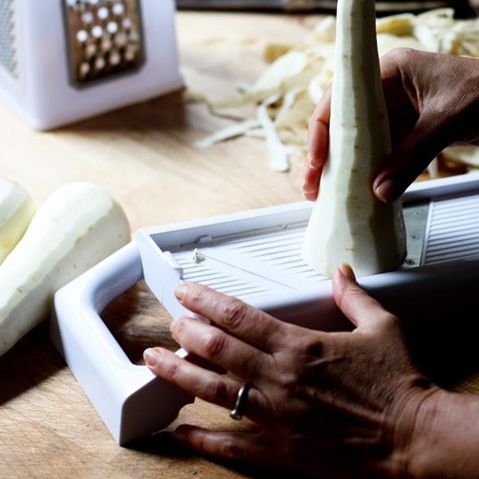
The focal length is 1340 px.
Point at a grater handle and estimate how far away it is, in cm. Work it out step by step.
Position in the image: (105, 356)
Edge pixels: (83, 274), (142, 436)
Span in the image = √((142 − 83)² + (436 − 274)²) = 172 px
Physical span ≈ 10.6 cm
Depth = focal length × physical span ÷ span in the image = 1340 × 10.6 ÷ 172 = 82.6 cm
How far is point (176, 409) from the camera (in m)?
0.812
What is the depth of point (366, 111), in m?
0.845
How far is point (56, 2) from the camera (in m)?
1.095
